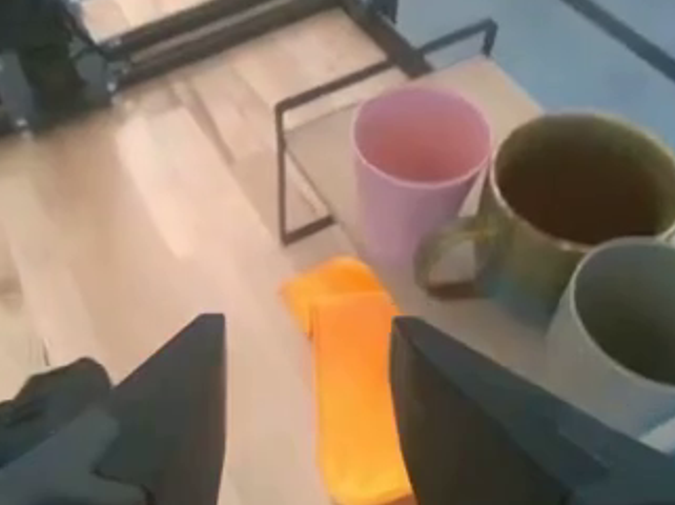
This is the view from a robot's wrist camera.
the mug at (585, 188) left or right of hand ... right
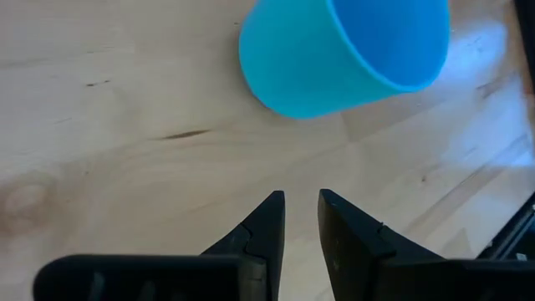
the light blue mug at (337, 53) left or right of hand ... right
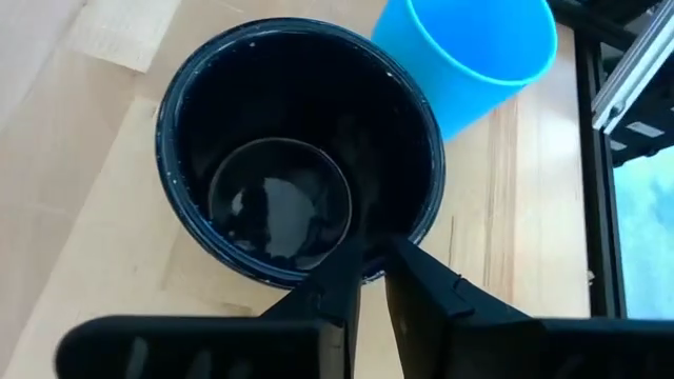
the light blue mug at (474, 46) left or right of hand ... right
